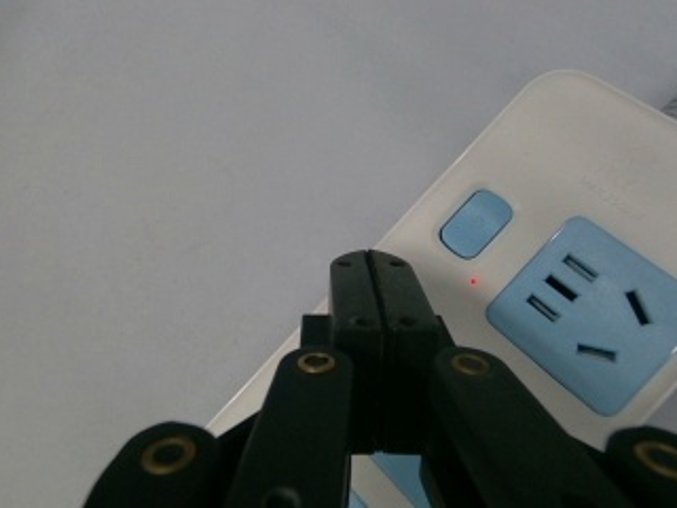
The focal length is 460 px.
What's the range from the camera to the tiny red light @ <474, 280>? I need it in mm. ~112 mm
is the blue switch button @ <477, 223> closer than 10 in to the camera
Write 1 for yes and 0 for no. 1
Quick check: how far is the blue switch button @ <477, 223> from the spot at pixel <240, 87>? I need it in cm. ~11.3 cm
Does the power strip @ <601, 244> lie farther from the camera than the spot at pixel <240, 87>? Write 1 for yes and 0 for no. 0
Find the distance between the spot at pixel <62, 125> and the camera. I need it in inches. ~7.8 in
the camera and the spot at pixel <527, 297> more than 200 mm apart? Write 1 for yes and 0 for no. 0
